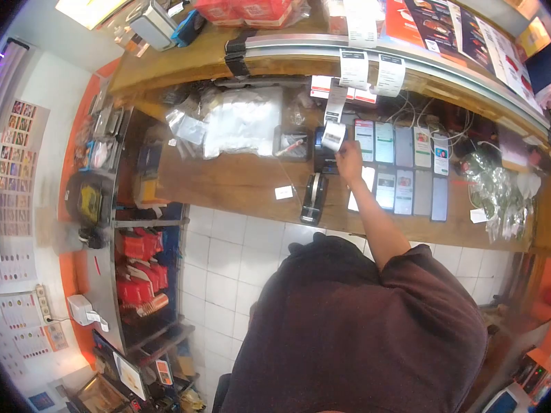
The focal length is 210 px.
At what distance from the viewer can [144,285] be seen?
1508 millimetres

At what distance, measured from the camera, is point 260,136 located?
773 millimetres

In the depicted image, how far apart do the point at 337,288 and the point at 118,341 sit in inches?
64.86

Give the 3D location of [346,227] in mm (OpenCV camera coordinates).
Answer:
(239, 71, 687)

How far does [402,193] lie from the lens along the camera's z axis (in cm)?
63.8

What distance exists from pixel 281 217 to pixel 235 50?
571 mm

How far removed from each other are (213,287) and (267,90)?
5.306 feet

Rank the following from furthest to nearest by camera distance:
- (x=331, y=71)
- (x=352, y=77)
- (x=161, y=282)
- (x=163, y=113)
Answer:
(x=161, y=282) > (x=163, y=113) > (x=331, y=71) > (x=352, y=77)

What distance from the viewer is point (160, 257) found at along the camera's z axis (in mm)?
1648

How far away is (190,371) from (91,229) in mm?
1627

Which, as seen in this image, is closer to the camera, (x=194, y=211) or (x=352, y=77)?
(x=352, y=77)

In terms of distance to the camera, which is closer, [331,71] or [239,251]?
[331,71]

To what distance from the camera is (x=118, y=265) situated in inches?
55.79

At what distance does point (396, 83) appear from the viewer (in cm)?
32.6

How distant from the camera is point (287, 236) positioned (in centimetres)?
158.3

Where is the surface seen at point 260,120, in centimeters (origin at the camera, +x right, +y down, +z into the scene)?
(-6.0, -32.9, 77.2)

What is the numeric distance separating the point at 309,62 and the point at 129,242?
1821mm

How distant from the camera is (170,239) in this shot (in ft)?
5.472

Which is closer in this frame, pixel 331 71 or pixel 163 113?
pixel 331 71

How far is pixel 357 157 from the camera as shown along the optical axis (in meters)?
0.573

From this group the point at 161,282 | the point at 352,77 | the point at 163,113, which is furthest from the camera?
the point at 161,282

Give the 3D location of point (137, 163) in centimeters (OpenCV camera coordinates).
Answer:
(-129.5, -38.9, 165.6)

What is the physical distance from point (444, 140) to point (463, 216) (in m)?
0.309
